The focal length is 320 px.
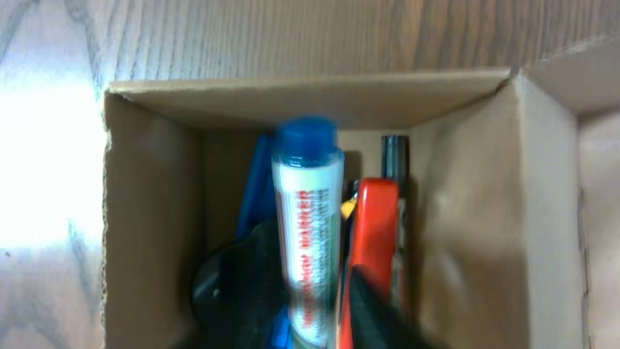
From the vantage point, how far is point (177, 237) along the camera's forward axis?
152 mm

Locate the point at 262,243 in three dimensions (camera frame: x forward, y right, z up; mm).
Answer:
(161, -23, -36)

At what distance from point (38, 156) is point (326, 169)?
0.201 metres

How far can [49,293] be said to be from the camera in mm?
196

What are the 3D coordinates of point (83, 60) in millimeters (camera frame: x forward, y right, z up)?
(197, -141, 71)

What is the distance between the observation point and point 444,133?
0.518 feet

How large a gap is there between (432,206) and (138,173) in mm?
146

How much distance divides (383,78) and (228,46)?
136 mm

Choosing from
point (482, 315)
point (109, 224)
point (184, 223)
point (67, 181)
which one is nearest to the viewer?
point (109, 224)

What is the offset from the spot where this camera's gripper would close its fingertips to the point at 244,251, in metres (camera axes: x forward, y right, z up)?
(0.066, -0.032, -0.005)

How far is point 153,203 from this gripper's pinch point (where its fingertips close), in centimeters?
7.5

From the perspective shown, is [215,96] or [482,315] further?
[482,315]

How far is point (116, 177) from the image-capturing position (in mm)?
104

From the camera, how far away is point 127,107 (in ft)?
0.361

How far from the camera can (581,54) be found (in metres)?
0.096

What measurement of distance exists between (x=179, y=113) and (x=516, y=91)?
5.07 inches

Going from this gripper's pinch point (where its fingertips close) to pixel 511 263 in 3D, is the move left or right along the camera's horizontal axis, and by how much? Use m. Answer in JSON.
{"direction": "right", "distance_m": 0.075}

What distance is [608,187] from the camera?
21.1 centimetres

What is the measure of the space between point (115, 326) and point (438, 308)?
0.151 metres

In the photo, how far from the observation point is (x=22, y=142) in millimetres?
196

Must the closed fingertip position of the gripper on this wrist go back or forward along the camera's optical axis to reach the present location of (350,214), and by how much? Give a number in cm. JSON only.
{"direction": "forward", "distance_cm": 7.5}

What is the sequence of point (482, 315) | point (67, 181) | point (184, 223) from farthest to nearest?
point (67, 181) → point (184, 223) → point (482, 315)

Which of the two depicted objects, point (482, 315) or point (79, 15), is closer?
point (482, 315)

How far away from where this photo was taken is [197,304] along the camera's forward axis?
154 millimetres

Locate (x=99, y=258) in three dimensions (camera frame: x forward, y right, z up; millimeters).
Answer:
(198, -132, -54)

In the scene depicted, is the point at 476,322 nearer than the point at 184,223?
Yes

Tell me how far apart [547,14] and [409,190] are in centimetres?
15.2
